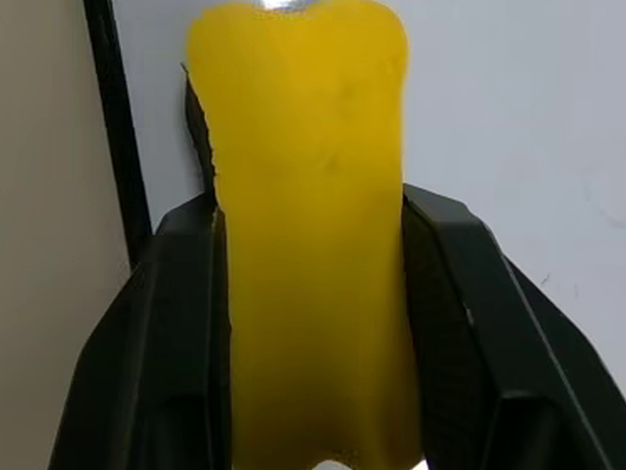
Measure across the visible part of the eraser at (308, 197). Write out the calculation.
Actual span ~ 5.8 cm
Edge pixels: (294, 10), (328, 459)
Span in pixels = sqrt((328 - 294)**2 + (459 - 10)**2) = 450 px
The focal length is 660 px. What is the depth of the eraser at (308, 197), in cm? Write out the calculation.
Distance = focal length * actual span / span in pixels = 660 * 5.8 / 450 = 8.5 cm
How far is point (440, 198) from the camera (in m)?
0.093
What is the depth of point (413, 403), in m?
0.084
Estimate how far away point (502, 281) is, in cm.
7.2
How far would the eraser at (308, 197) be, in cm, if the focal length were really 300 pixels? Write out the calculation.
Distance = focal length * actual span / span in pixels = 300 * 5.8 / 450 = 3.9 cm
